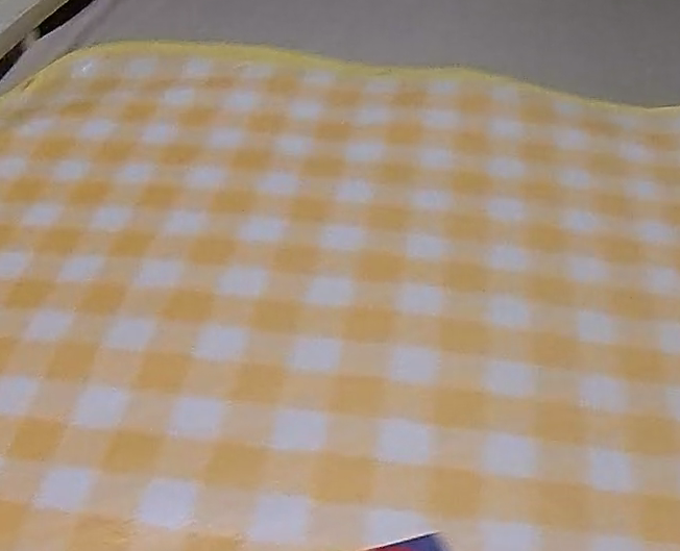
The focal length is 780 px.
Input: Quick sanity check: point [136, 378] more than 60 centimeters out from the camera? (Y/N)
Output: N.
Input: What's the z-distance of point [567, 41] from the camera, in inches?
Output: 22.7 inches.
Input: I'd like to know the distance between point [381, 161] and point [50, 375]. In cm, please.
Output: 21.1 centimeters.
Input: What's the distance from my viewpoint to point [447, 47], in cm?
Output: 55.1 centimeters.
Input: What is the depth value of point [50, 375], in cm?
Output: 30.0 centimeters.
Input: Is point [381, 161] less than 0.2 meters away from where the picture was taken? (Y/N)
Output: N.
